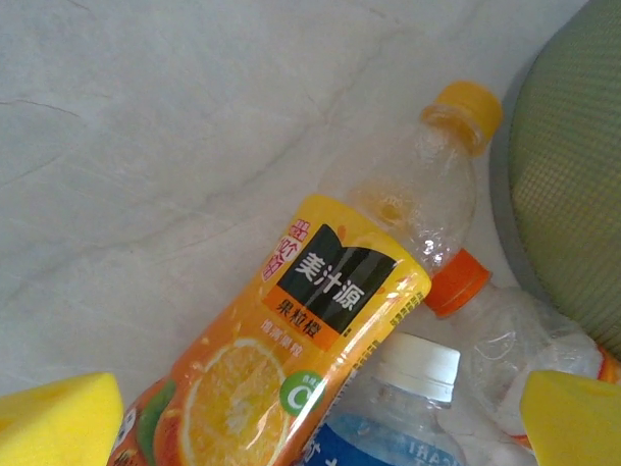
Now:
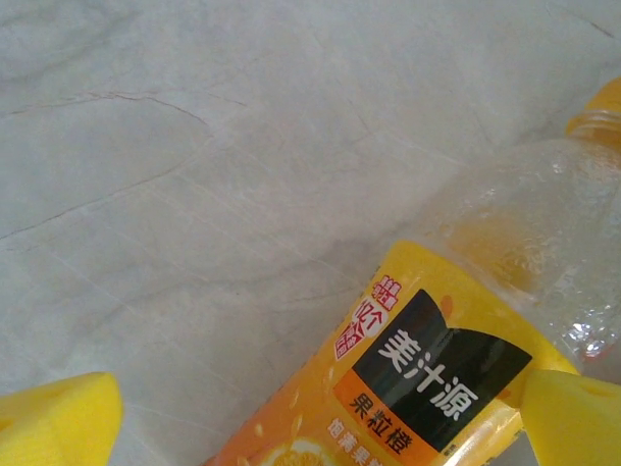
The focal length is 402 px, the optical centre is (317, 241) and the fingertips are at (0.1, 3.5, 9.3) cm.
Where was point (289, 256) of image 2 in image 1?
[171, 213]
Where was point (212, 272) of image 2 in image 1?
[106, 238]
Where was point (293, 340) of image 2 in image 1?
[186, 280]
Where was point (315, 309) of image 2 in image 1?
[201, 251]
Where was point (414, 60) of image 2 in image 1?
[245, 47]
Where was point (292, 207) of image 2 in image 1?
[167, 173]
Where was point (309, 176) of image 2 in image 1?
[177, 147]
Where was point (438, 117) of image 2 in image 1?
[271, 88]
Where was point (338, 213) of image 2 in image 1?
[205, 172]
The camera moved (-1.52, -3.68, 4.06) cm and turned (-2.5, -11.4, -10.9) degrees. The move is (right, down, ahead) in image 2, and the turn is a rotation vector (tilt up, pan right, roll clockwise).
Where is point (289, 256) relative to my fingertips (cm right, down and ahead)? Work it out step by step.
In image 1: (171, 213)
Lens distortion: small
Corrected for the turn = (171, 213) rotated by (2.5, 11.4, 10.9) degrees = (265, 179)
Disparity in y = 179 - 256 = -77 px
Pixels from centre = 179 - 241 = -62 px
Depth = (focal length × move down - pixels from centre × move ahead) / disparity = (402 × (-3.68) - (-62) × 4.06) / (-77) = (-1479.36 - (-251.72)) / (-77) = -1227.64 / (-77) = 15.9 cm
Right of the camera = (x - centre x) × depth / focal length = (289 - 317) × 15.9 / 402 = -1.1 cm
Down from the camera = (y - centre y) × depth / focal length = (256 - 241) × 15.9 / 402 = 0.6 cm
From the fingertips = (right, down, depth) - fingertips = (-1.1, 0.6, 15.9) - (0.1, 3.5, 9.3) = (-1.2, -2.9, 6.6) cm
Between the fingers? no
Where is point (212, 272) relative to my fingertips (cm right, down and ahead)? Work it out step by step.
In image 1: (106, 238)
Lens distortion: small
Corrected for the turn = (106, 238) rotated by (2.5, 11.4, 10.9) degrees = (204, 192)
Disparity in y = 192 - 272 = -80 px
Pixels from centre = 192 - 241 = -49 px
Depth = (focal length × move down - pixels from centre × move ahead) / disparity = (402 × (-3.68) - (-49) × 4.06) / (-80) = (-1479.36 - (-198.94)) / (-80) = -1280.42 / (-80) = 16.0 cm
Right of the camera = (x - centre x) × depth / focal length = (212 - 317) × 16.0 / 402 = -4.2 cm
Down from the camera = (y - centre y) × depth / focal length = (272 - 241) × 16.0 / 402 = 1.2 cm
From the fingertips = (right, down, depth) - fingertips = (-4.2, 1.2, 16.0) - (0.1, 3.5, 9.3) = (-4.3, -2.3, 6.7) cm
Between the fingers? no
